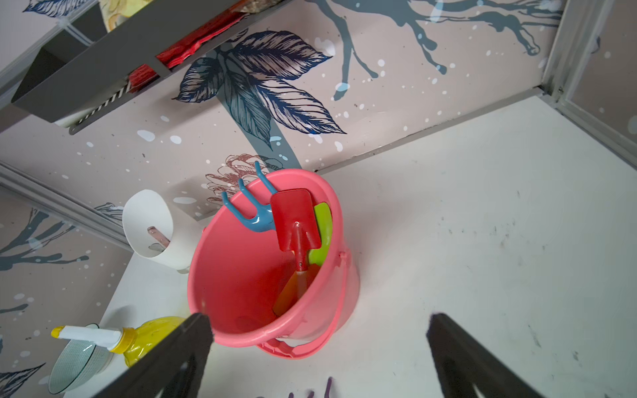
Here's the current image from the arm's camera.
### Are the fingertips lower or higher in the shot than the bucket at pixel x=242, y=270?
Lower

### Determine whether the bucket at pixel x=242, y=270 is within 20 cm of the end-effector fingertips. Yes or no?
No

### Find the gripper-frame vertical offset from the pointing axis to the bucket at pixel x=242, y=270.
Down: 17.1 cm

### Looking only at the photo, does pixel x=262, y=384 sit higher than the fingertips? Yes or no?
No

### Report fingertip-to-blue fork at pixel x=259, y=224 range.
27.0 cm

